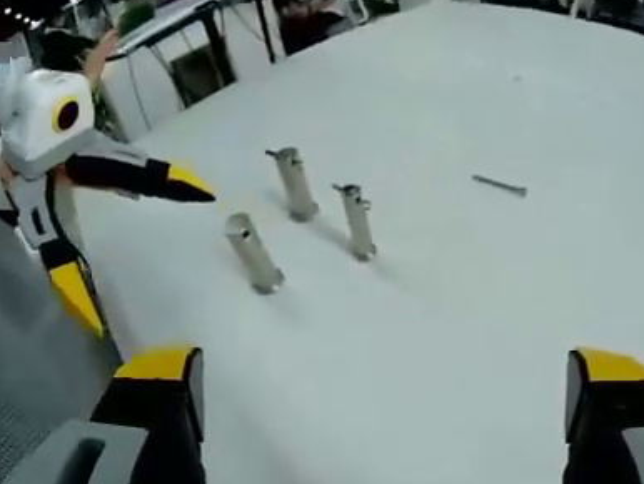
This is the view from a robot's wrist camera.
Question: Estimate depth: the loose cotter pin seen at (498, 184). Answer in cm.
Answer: 28.6 cm

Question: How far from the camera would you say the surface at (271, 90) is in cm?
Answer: 56.5 cm

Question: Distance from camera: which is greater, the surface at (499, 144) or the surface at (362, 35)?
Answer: the surface at (362, 35)

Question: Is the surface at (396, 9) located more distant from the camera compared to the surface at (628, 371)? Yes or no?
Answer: yes

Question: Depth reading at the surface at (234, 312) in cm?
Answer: 26.0 cm

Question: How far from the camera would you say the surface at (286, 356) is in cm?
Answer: 22.6 cm

